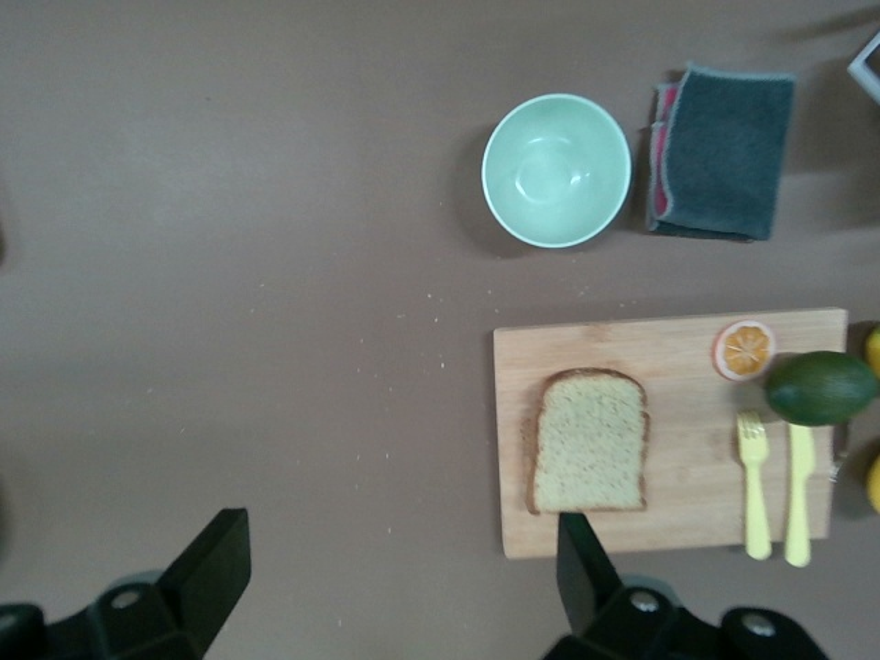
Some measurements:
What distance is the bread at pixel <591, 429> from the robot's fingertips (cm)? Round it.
37

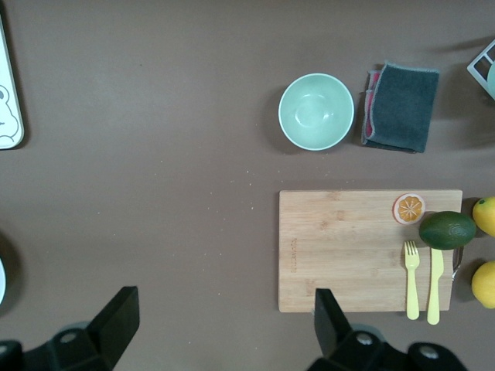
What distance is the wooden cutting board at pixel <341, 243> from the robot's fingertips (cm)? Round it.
43

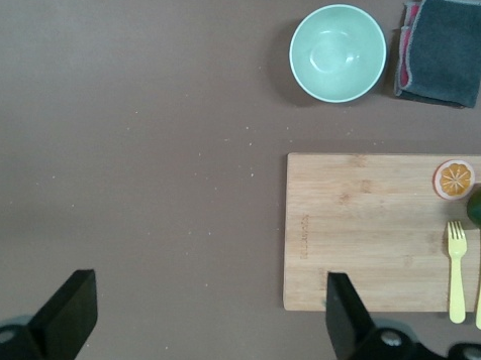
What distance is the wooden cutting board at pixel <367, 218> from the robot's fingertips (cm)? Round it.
44

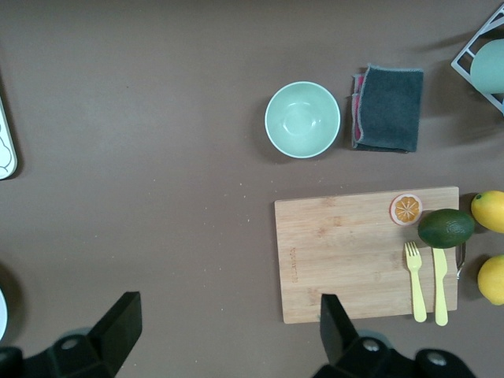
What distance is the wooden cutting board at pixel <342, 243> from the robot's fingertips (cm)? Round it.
43

